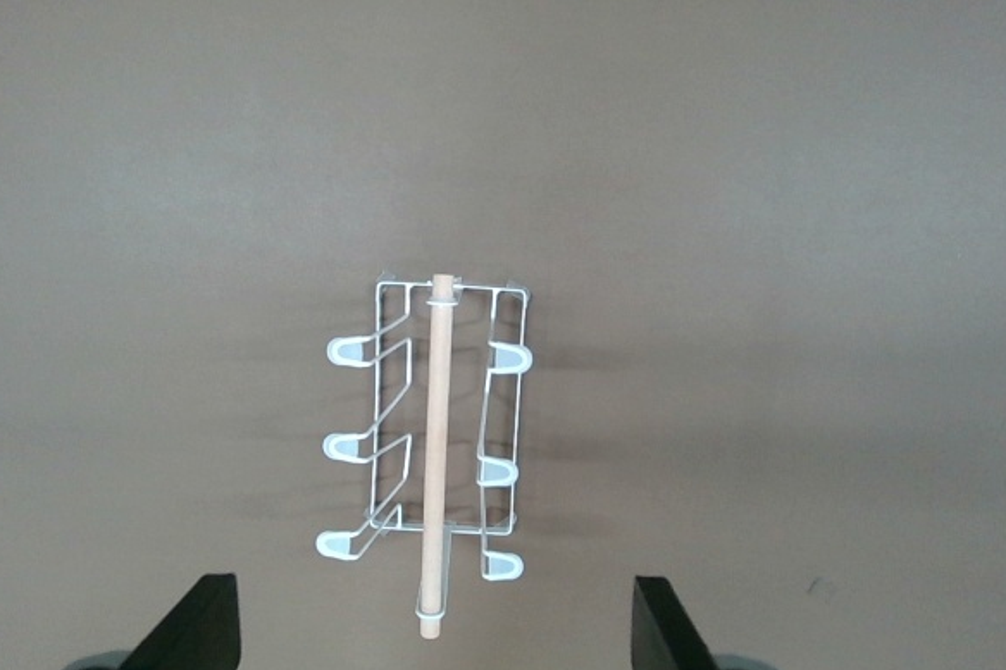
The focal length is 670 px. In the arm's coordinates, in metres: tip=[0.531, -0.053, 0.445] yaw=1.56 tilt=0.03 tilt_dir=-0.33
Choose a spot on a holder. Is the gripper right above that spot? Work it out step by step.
Holder: pixel (431, 450)
Going straight down, the gripper lands at: (471, 375)
Error right in the image ≈ -0.023 m
Error up in the image ≈ -0.026 m
Image right, in the arm's axes = (cos(yaw), sin(yaw)) = (cos(1.56), sin(1.56)) = (0.011, 1.000)
Image up, in the arm's axes = (-sin(yaw), cos(yaw)) = (-1.000, 0.011)
Move = error right × image right + error up × image up = -0.023 × (0.011, 1.000) + (-0.026) × (-1.000, 0.011) = (0.026, -0.023) m
Target = tip + move = (0.531, -0.053) + (0.026, -0.023) = (0.557, -0.076) m
Distance to move = √(0.026² + (-0.023)²) = 0.035 m
Lined up (within 0.02 m)? 0.035 ≥ 0.02, so no
